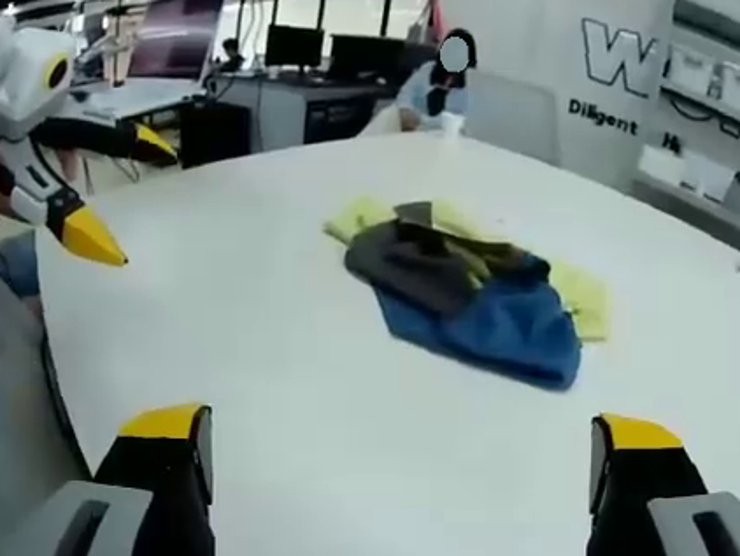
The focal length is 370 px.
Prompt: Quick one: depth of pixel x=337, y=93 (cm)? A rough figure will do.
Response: 215 cm

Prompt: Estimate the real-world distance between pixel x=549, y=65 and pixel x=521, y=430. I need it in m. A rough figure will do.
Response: 2.74 m

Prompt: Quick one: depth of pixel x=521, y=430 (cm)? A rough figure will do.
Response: 24 cm

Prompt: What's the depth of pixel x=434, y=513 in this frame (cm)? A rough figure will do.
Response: 19 cm

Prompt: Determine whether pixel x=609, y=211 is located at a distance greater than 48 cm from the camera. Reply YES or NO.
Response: YES

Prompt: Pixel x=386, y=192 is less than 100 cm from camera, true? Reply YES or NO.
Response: YES

